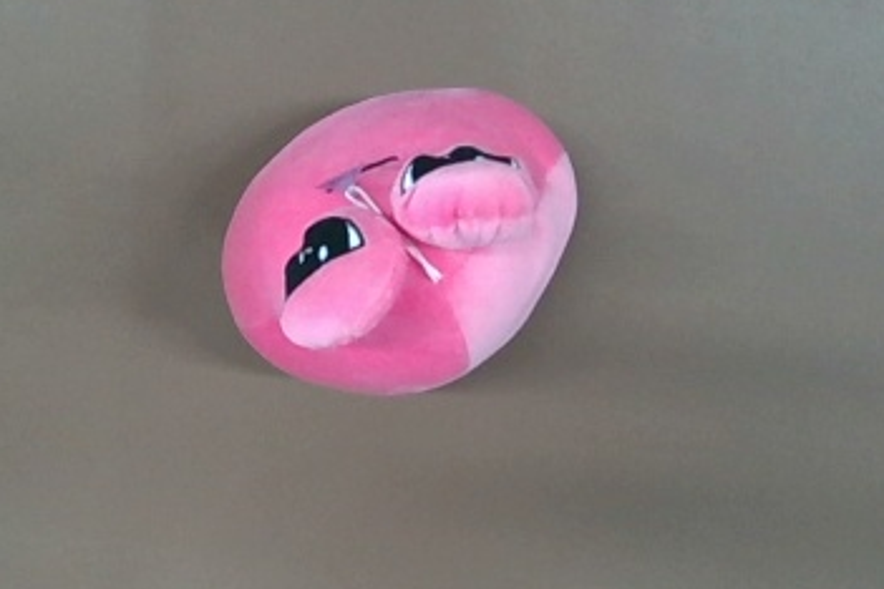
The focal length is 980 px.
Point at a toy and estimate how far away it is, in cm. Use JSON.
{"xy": [394, 247], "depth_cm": 38.7}
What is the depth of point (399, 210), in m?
0.388
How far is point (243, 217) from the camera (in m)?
0.476
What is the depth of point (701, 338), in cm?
59.2
